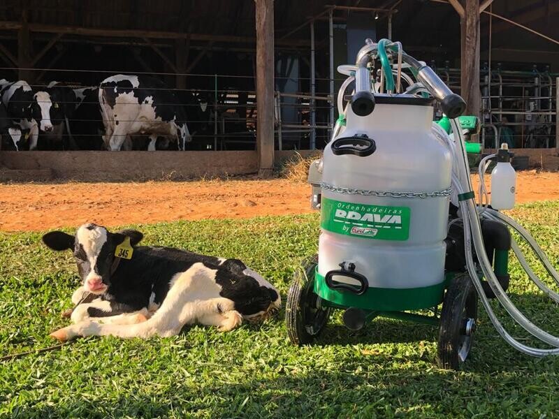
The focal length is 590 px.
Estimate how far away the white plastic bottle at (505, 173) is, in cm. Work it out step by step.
Edge pixels: (503, 143), (503, 210)
Actual size ~ 33.2 cm
Size in pixels = 210 - 143 = 67 px
Distance = focal length * actual size / size in pixels = 590 * 33.2 / 67 = 292.4 cm
